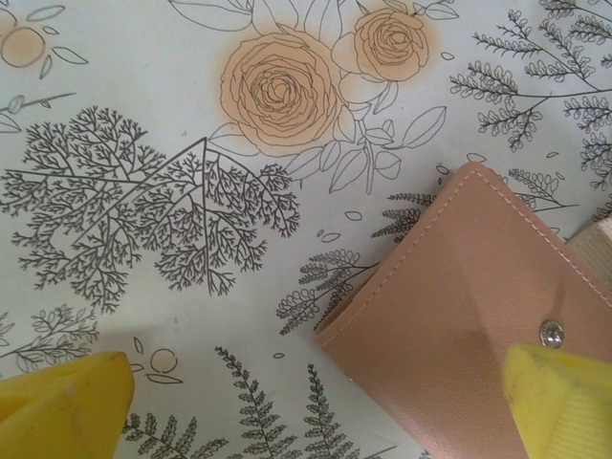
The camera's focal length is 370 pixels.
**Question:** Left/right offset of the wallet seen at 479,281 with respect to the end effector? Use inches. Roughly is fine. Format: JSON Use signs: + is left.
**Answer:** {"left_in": -2}

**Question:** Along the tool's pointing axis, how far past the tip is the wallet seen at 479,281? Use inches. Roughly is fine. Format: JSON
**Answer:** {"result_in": 1}

